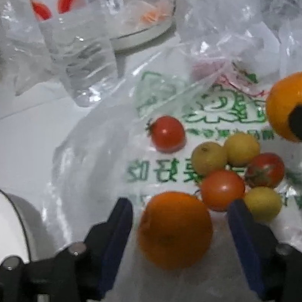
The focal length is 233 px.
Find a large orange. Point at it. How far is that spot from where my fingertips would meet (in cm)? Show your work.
Where the fingertips would meet: pixel (177, 207), depth: about 13.1 cm
Large orange: pixel (176, 230), depth: about 10.8 cm
Forward = object depth - fingertip depth = 10.8 - 13.1 = -2.3 cm
Right of the fingertips: about -0.1 cm
Down from the fingertips: about 0.6 cm
Total distance = sqrt(forward^2 + right^2 + down^2) = sqrt((-2.3)^2 + (-0.1)^2 + 0.6^2) = 2.4 cm
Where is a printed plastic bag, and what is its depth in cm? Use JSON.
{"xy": [104, 144], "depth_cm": 16.6}
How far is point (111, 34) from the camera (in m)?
0.282
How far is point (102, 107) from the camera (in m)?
0.172
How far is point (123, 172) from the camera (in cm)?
17.6
